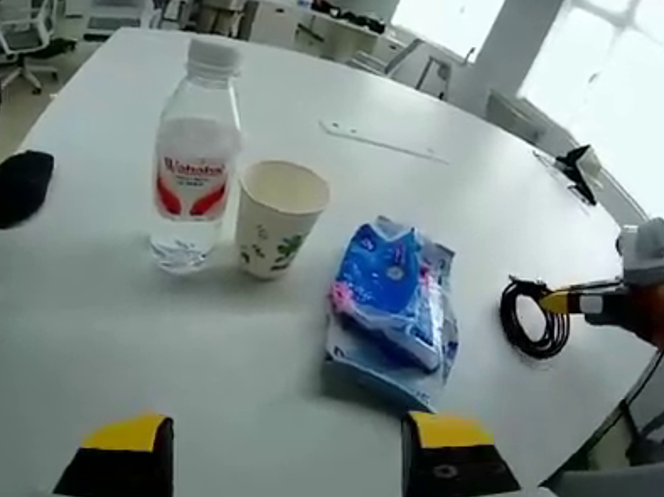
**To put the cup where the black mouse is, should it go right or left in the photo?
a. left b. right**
a. left

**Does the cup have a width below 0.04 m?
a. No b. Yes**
a. No

